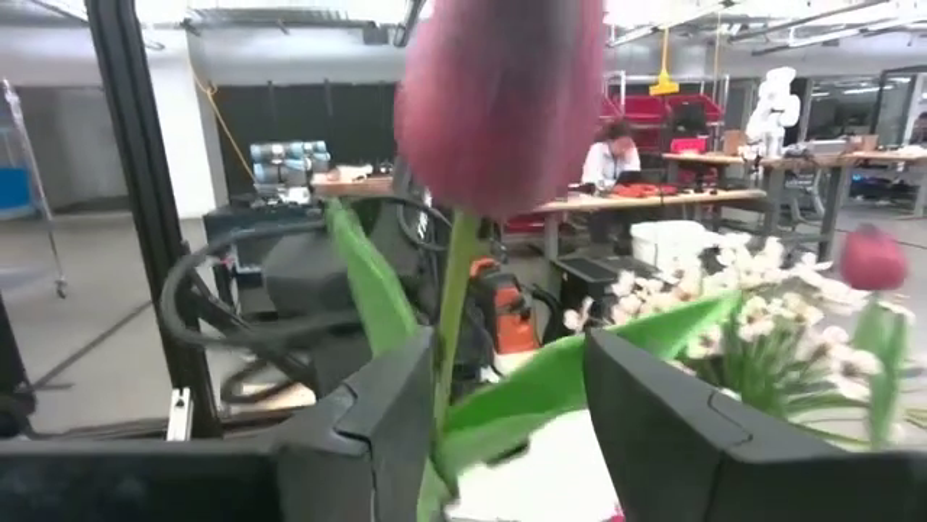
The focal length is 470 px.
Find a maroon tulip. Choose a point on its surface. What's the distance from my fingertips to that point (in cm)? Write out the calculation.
Where the fingertips would meet: pixel (511, 343), depth: about 10.9 cm
Maroon tulip: pixel (874, 263), depth: about 31.3 cm
Forward = object depth - fingertip depth = 31.3 - 10.9 = 20.4 cm
Right of the fingertips: about 26.4 cm
Down from the fingertips: about -1.9 cm
Straight-line distance = sqrt(forward^2 + right^2 + down^2) = sqrt(20.4^2 + 26.4^2 + (-1.9)^2) = 33.4 cm
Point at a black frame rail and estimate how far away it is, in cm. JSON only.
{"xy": [165, 225], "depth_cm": 53.9}
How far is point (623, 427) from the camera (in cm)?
8.4
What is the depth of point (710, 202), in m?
3.19
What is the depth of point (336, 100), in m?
4.42
